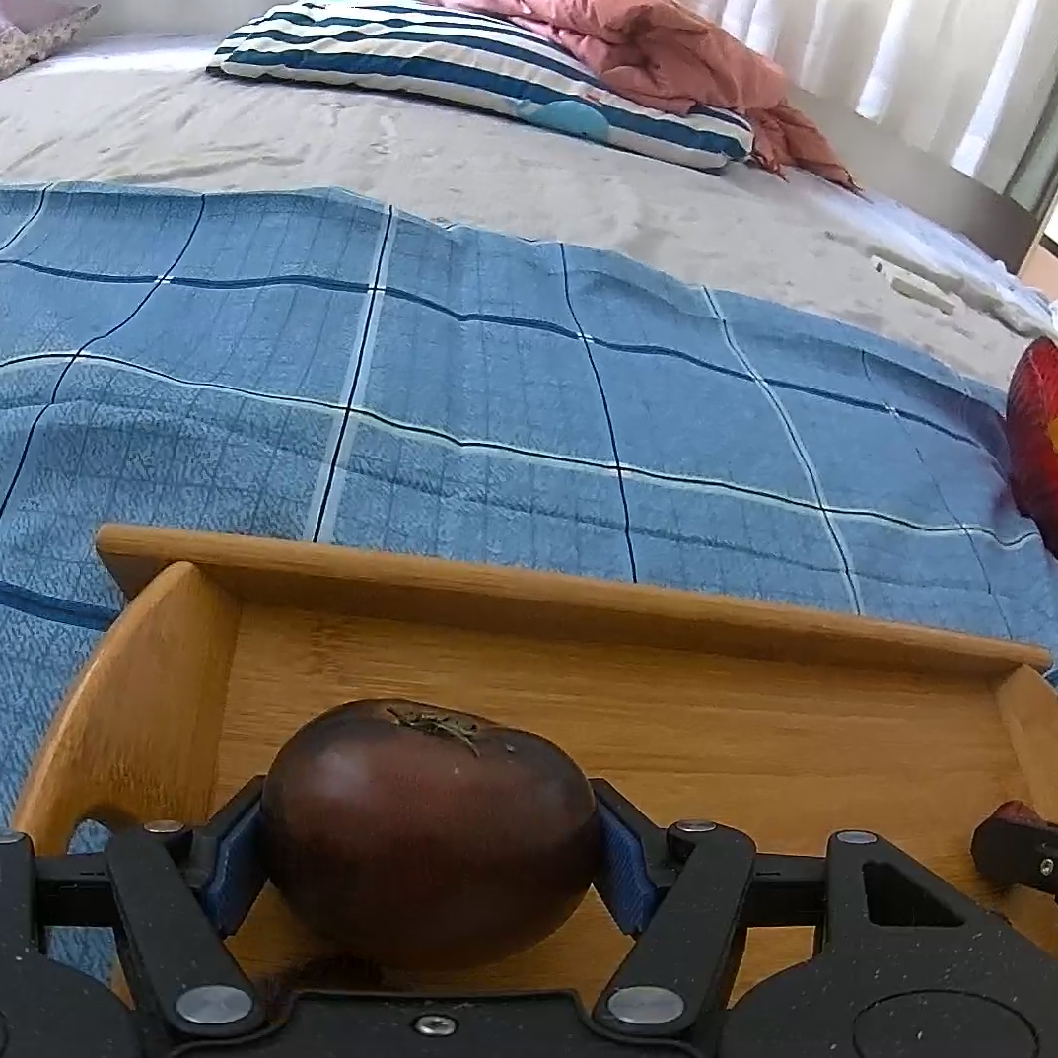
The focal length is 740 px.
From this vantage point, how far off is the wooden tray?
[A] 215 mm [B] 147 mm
A
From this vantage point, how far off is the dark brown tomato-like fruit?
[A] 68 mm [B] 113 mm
B
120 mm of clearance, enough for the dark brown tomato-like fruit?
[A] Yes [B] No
A
